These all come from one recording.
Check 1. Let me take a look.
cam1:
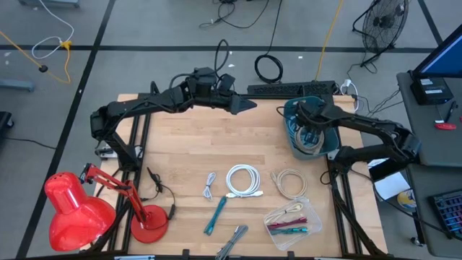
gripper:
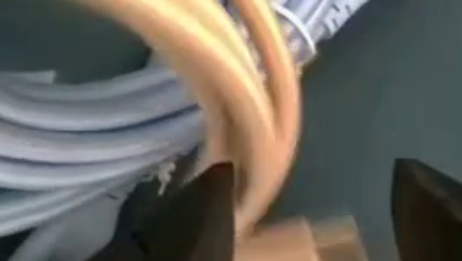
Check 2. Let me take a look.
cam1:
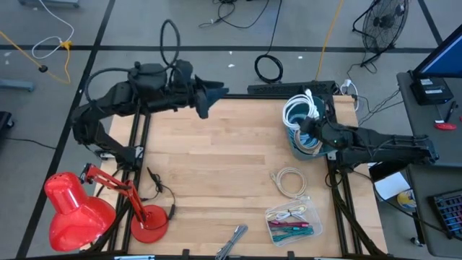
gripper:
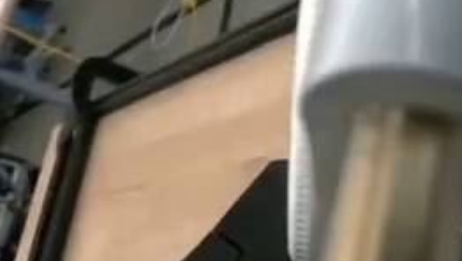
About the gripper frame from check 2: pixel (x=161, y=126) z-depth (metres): 0.661
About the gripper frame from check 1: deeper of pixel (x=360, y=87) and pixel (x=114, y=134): pixel (x=360, y=87)
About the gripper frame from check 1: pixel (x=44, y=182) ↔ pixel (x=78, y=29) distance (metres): 0.041
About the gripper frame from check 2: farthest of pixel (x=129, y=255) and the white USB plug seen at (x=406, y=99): pixel (x=129, y=255)
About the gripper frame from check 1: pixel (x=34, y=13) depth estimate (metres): 0.144
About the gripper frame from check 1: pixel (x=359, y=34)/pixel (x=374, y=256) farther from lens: pixel (x=359, y=34)
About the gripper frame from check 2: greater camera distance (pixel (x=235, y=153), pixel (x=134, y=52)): pixel (x=134, y=52)
